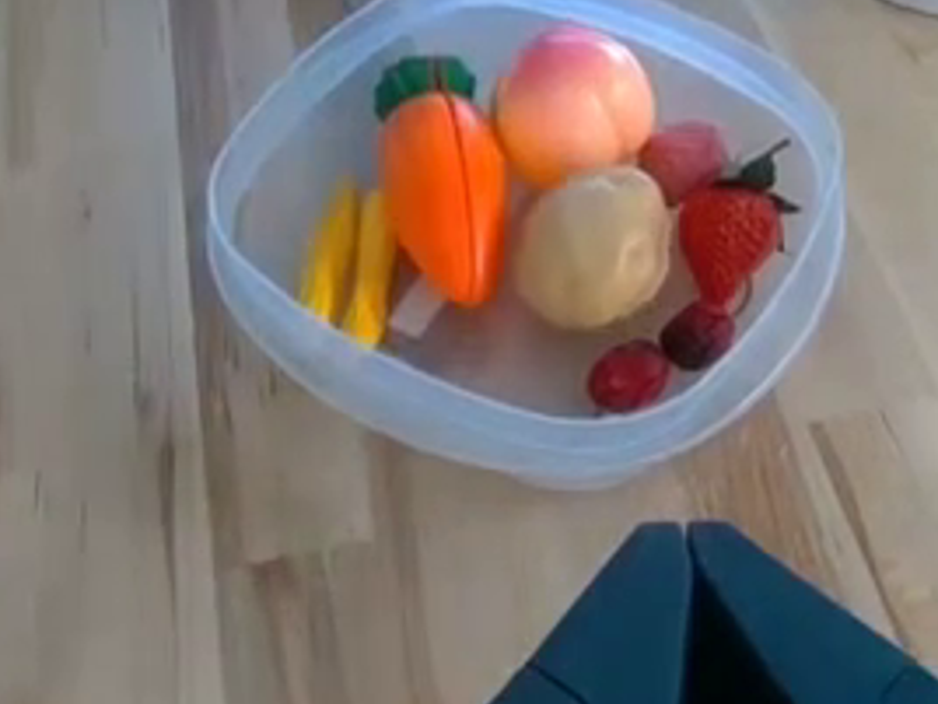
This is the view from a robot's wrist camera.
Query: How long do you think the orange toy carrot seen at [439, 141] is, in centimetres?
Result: 6.5 centimetres
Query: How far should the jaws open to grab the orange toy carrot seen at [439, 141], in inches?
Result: 1.5 inches
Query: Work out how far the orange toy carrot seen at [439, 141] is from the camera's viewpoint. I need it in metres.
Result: 0.349 metres
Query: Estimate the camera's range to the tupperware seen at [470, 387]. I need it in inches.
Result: 13.9 inches
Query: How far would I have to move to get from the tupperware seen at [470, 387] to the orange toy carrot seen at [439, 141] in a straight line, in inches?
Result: 3.0 inches
